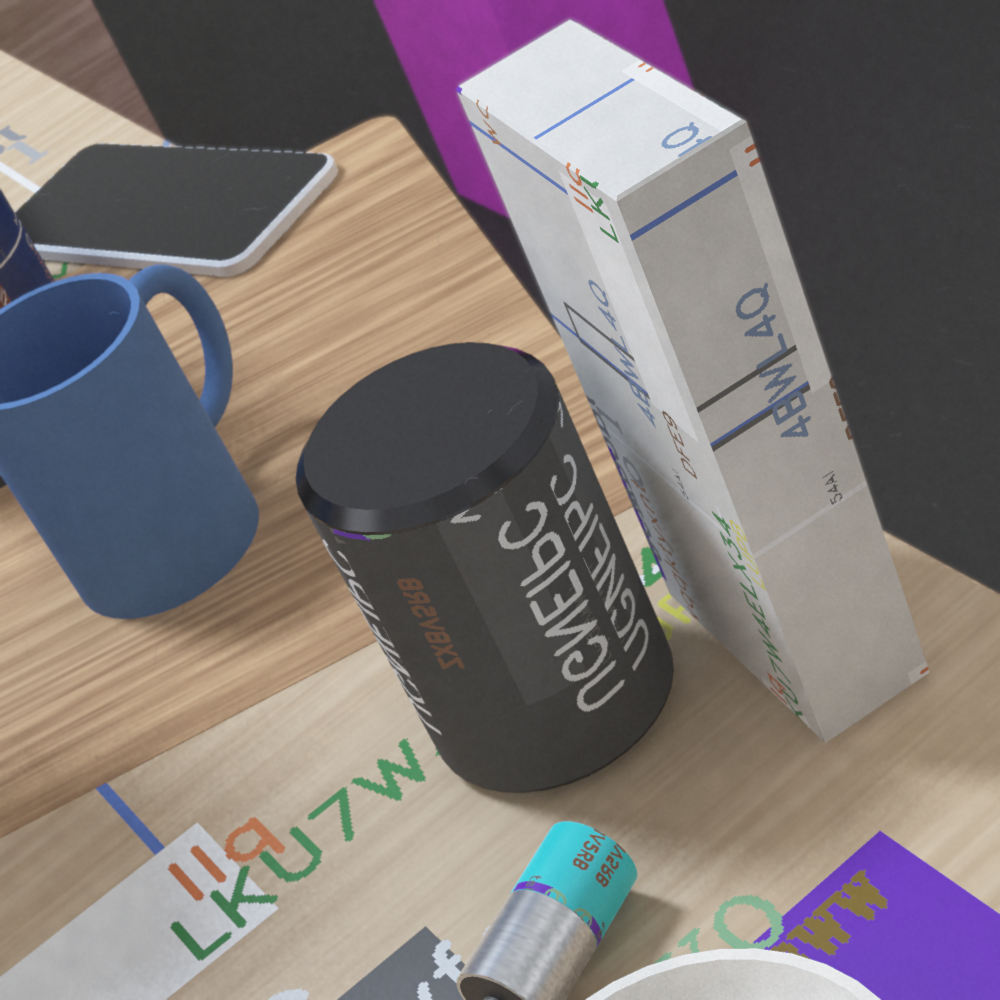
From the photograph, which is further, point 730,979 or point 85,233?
point 85,233

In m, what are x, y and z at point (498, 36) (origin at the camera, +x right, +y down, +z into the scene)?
(-0.002, -0.498, 2.353)

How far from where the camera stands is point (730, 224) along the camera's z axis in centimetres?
49.9

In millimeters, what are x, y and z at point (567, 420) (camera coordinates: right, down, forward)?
(18, -21, 573)

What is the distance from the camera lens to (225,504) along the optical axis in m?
0.739

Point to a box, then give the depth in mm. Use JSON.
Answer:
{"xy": [700, 365], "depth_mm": 513}

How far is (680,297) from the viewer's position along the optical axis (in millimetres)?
502

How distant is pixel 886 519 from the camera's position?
2.023 meters

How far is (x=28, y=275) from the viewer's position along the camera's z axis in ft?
2.951

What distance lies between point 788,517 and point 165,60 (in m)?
2.956

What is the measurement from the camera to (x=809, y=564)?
558mm

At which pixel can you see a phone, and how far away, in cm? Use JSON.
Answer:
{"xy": [173, 206], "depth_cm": 94.1}

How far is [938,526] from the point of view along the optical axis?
1.992 metres

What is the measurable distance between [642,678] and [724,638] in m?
0.033

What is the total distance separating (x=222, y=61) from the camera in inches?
129.44

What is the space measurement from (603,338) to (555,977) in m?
0.161

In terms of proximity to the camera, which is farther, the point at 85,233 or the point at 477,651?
the point at 85,233

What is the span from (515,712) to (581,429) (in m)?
0.167

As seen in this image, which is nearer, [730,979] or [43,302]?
[730,979]
